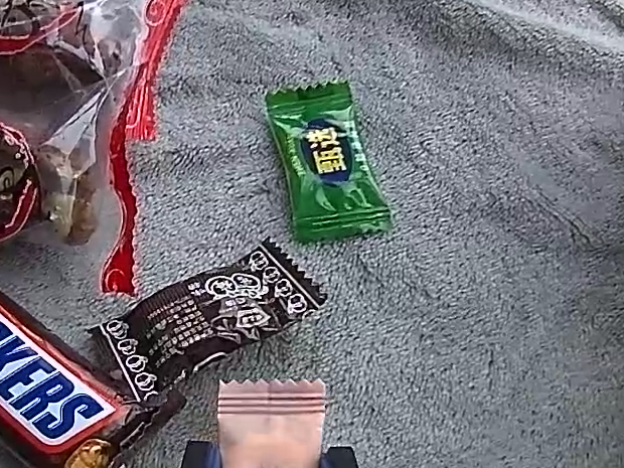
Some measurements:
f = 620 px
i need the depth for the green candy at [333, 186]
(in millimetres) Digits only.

156

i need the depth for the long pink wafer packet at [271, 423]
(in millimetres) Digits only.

120

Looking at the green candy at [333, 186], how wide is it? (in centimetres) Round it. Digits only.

2

